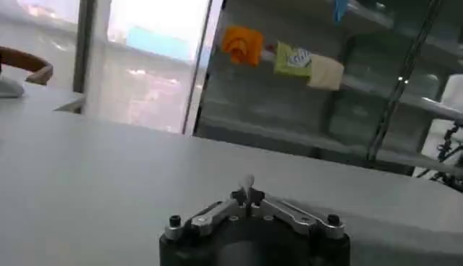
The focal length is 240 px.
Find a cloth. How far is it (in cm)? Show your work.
Location: (243, 40)
Opposite edges: (238, 63), (245, 28)
Span in pixels = √((245 - 238)² + (63 - 28)²) = 36 px
True span ≈ 15.3 cm
Distance = focal length · true span / span in pixels = 240 · 15.3 / 36 = 102.0 cm
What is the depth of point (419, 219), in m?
0.47
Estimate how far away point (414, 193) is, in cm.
63.4
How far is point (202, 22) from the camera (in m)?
1.53
